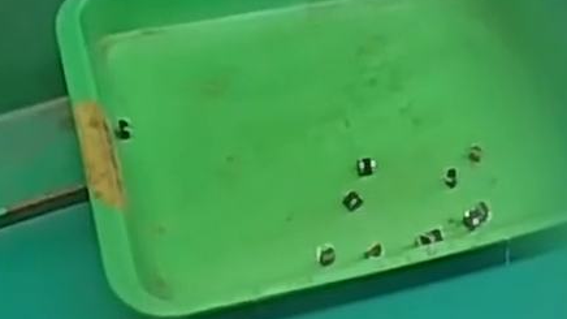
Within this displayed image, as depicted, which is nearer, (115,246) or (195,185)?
(115,246)

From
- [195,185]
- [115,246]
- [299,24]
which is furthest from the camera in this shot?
[299,24]

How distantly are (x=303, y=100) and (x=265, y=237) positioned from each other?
0.225 feet

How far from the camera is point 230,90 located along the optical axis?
0.399m

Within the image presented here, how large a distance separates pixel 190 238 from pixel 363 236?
0.222ft

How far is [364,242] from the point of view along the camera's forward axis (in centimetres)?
35.7

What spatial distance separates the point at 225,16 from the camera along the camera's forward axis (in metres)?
0.424

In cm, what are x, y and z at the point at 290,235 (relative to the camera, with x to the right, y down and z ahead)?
(0.3, 3.0, 36.0)

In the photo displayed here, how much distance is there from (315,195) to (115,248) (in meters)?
0.085

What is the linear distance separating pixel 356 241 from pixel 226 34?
0.120 meters

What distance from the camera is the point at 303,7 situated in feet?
1.401

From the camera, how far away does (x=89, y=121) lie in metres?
0.361

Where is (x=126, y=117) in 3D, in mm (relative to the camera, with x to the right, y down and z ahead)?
(-65, -17, 387)

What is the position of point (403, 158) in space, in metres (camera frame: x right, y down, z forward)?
(0.050, -0.001, 0.381)

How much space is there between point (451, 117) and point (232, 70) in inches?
3.88

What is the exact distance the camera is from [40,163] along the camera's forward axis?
38.0 centimetres

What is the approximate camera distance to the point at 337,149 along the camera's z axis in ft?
1.257

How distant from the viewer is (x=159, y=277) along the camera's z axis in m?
0.346

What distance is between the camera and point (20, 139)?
0.384 metres

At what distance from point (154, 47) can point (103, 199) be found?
9.5 cm

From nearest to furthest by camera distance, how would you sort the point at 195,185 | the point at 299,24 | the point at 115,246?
the point at 115,246 → the point at 195,185 → the point at 299,24

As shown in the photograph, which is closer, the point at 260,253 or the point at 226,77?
the point at 260,253

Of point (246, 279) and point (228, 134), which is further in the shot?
point (228, 134)
